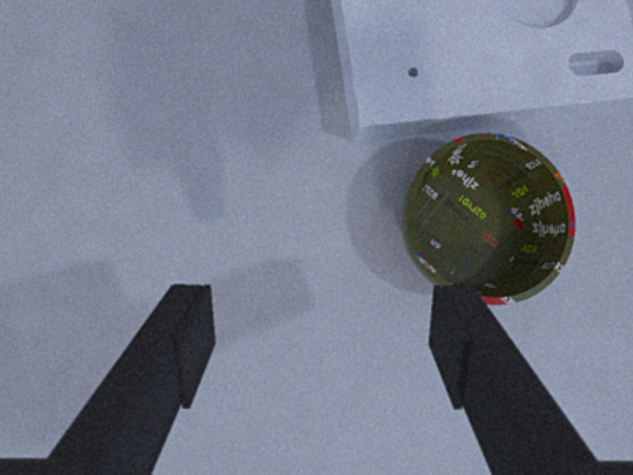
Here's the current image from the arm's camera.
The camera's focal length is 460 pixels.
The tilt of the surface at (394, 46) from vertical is 90°.
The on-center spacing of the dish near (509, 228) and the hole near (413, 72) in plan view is 7 cm.
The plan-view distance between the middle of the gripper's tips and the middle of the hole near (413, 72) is 10 cm.
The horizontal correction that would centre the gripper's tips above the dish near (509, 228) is 8 cm.
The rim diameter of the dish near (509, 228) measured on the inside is 6 cm.
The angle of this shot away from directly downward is 8°.
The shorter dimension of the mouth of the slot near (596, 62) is 1 cm.
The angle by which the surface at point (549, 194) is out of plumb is 6°.
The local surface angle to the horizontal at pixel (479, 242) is 0°.
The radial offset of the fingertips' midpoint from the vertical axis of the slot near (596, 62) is 16 cm.
